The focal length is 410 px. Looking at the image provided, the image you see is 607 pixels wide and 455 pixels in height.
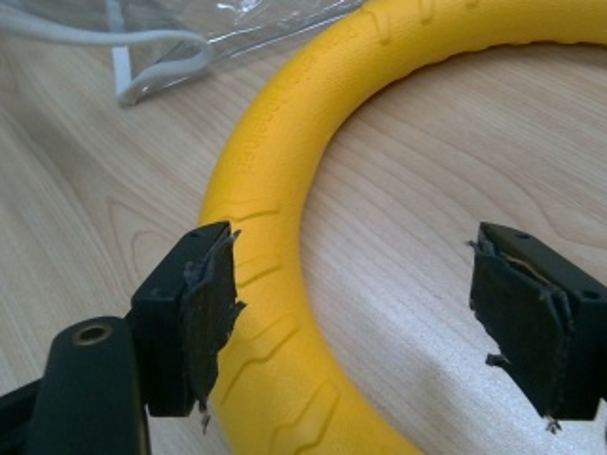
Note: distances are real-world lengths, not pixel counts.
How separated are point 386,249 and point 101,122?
187 millimetres

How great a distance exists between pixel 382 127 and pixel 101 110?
171 mm

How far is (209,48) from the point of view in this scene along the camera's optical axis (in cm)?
24.0

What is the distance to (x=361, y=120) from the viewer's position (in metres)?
0.21

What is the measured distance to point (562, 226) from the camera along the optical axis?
163mm

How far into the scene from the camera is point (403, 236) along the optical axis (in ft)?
0.57

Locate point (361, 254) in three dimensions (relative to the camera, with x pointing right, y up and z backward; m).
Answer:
(0.025, -0.012, -0.173)

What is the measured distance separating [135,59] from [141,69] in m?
0.01

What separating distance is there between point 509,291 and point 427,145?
12.7 centimetres

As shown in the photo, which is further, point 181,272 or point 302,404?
point 302,404

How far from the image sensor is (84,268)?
19.7cm

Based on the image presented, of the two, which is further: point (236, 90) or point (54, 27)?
point (236, 90)

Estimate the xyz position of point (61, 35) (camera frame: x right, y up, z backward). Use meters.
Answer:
(-0.103, 0.082, -0.178)

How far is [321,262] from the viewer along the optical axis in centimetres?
17.4

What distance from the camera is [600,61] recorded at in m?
0.20

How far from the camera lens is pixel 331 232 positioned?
7.12 inches

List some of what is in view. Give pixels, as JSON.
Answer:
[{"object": "yellow ring", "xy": [296, 190]}]

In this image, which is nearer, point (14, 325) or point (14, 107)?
point (14, 325)
